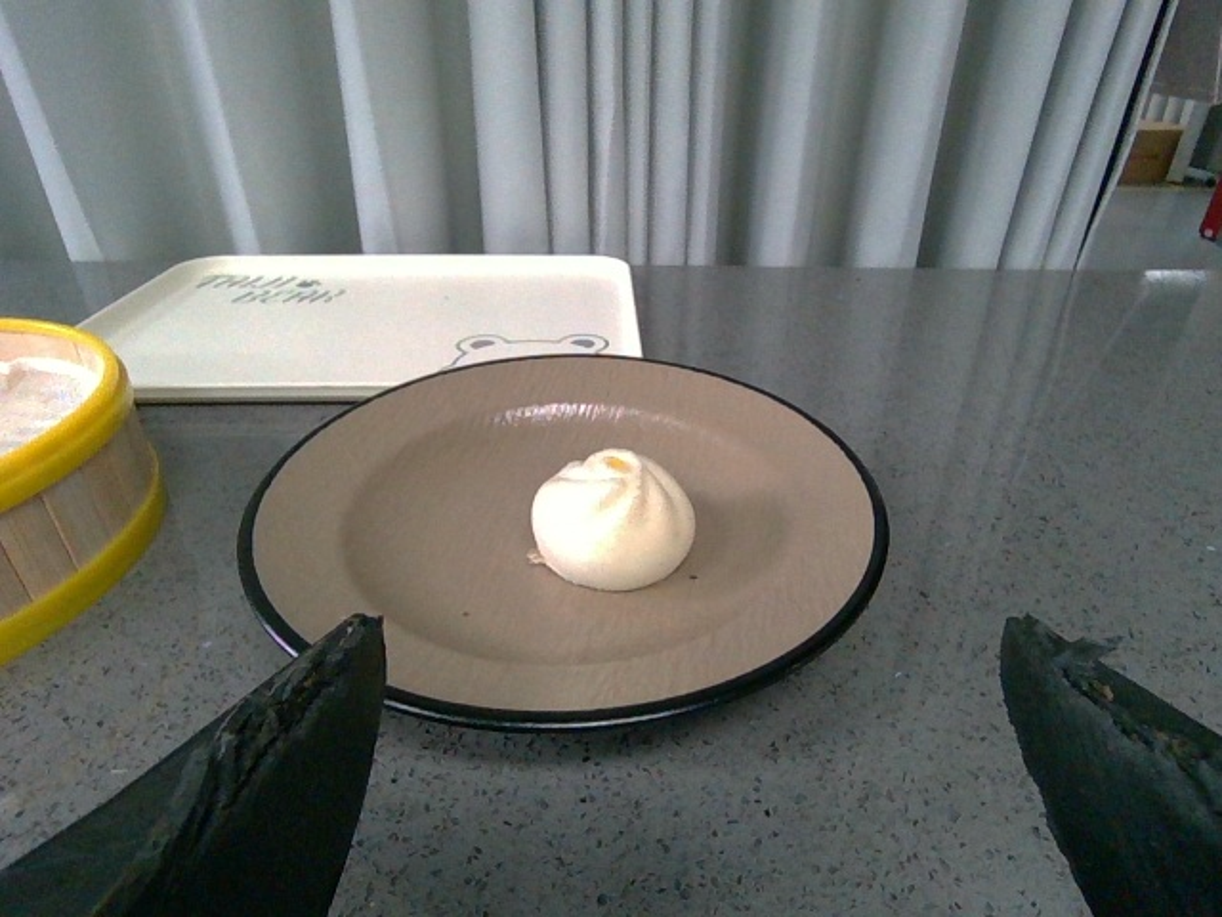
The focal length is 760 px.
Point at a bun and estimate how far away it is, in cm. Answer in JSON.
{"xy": [615, 518], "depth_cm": 25.1}
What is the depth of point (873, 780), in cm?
22.4
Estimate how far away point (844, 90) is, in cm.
64.4
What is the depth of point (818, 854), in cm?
20.4
